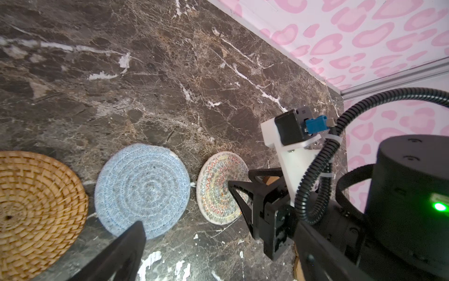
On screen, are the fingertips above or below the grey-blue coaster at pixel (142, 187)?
Below.
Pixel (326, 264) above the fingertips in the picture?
No.
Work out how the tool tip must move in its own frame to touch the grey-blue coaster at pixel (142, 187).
Left: 89 mm, then down: 43 mm, then forward: 84 mm.
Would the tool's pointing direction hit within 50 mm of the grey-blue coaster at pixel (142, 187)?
No.
